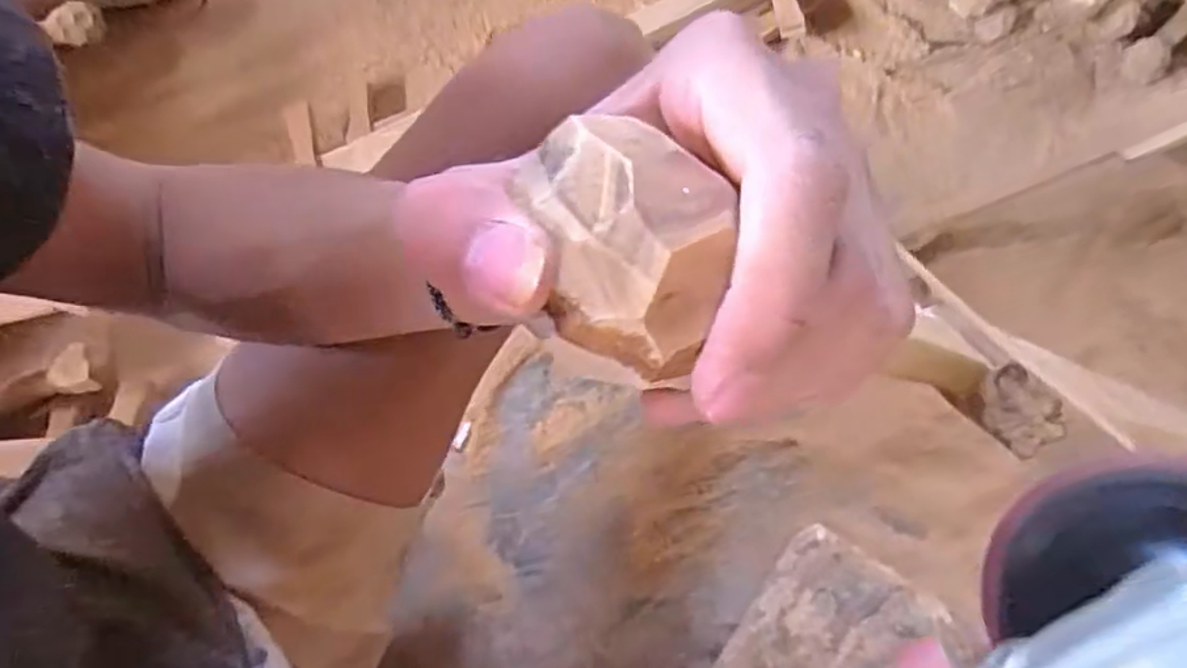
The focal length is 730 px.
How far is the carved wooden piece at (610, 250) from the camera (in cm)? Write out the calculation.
Edges: (643, 121), (643, 385)
Real size ≈ 4.9 cm
Size in the image = 385 - 121 = 264 px
Distance from the camera = focal length × real size / size in the image = 730 × 4.9 / 264 = 13.5 cm
